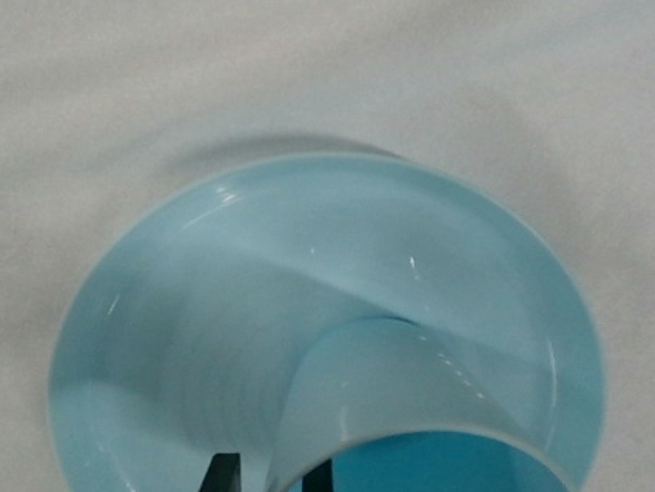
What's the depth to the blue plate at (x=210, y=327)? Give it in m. It's about 0.197 meters away.
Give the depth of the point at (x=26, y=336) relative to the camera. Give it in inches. Close to 7.9 inches.
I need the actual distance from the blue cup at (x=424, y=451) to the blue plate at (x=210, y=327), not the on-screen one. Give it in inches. Around 3.3 inches.
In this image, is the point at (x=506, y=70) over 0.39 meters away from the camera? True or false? False
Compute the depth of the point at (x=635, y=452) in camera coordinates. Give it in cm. Depth: 22.2 centimeters.
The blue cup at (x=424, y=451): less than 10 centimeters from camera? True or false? False
